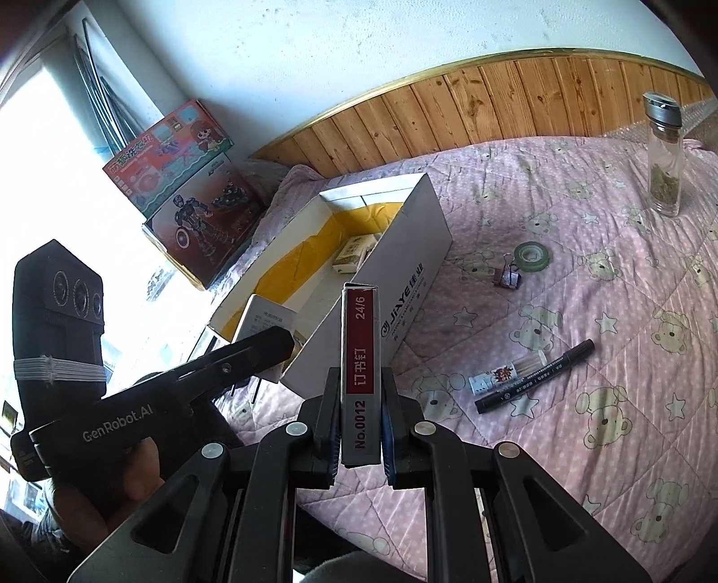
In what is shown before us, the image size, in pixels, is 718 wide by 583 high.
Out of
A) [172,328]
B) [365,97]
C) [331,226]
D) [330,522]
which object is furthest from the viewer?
[172,328]

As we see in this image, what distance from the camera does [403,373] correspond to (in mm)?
300

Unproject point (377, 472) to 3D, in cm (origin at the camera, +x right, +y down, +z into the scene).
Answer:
(1.8, 16.6, 23.6)

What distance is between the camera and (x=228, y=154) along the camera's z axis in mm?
925

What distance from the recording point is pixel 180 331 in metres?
0.758

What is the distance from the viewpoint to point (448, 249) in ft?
1.281

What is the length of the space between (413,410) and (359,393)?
20 mm

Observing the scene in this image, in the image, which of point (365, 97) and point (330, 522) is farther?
point (365, 97)

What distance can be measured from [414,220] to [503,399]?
0.218 metres

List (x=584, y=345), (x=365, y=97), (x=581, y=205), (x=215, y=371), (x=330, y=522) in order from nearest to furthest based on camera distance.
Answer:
(x=215, y=371) < (x=584, y=345) < (x=330, y=522) < (x=581, y=205) < (x=365, y=97)

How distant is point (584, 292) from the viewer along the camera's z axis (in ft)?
0.770

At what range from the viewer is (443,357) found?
28.9 cm

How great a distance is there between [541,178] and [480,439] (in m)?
0.454

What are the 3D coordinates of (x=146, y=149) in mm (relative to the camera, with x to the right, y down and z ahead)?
(-755, -552, 643)

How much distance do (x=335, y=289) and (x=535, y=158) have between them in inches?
19.49

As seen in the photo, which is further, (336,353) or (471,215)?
(471,215)

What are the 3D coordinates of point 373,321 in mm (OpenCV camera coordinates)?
(6, 7, 105)

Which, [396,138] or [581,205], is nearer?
[581,205]

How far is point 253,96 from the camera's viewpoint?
697mm

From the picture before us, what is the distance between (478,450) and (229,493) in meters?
0.076

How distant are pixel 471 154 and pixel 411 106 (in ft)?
0.668

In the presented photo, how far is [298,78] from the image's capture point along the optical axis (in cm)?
60.3

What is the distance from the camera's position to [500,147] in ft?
1.676
